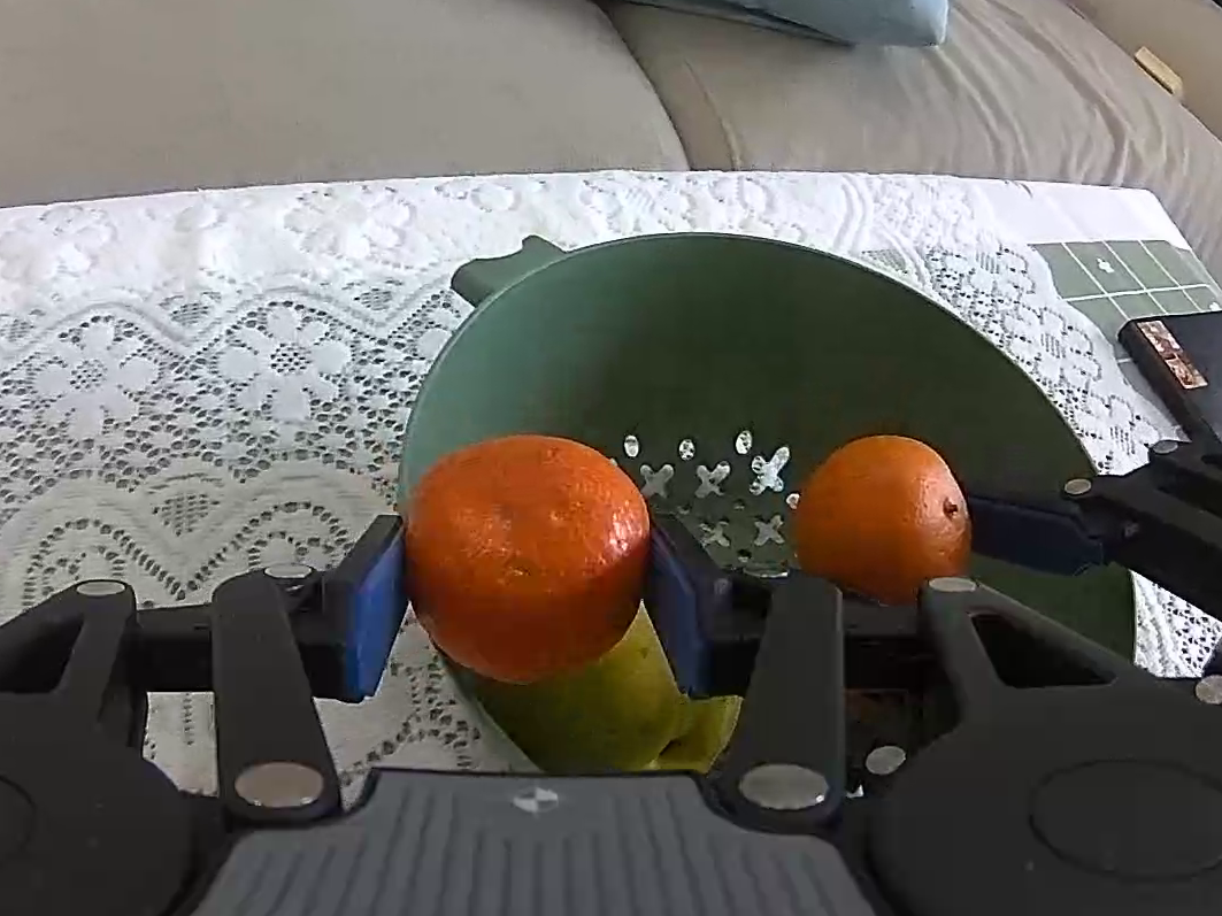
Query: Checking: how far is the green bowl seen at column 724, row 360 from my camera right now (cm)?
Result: About 28.4 centimetres from the camera.
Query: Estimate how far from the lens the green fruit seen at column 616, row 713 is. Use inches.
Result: Close to 6.9 inches.
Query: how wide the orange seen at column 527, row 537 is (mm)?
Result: Somewhere near 39 millimetres.
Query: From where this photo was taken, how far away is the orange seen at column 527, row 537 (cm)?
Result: The orange seen at column 527, row 537 sits about 13.2 centimetres away.
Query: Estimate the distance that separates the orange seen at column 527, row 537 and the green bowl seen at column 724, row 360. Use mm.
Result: Roughly 167 millimetres.
